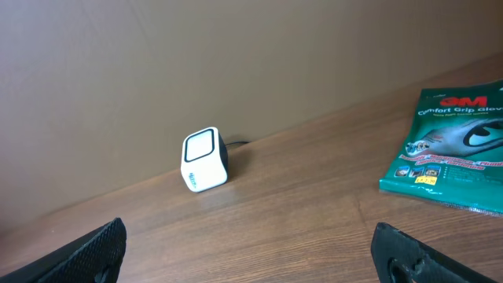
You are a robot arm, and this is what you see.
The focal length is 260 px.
**Question:** Looking at the image, does the glove pack @ (451, 149) sit to the right of the end effector?
**Answer:** Yes

**Question:** What is the depth gap between the gripper fingertips and the glove pack @ (451, 149), along the approach direction only? (in mm) Roughly is fine. Write numbers in words.
**Answer:** Two hundred thirty-one millimetres

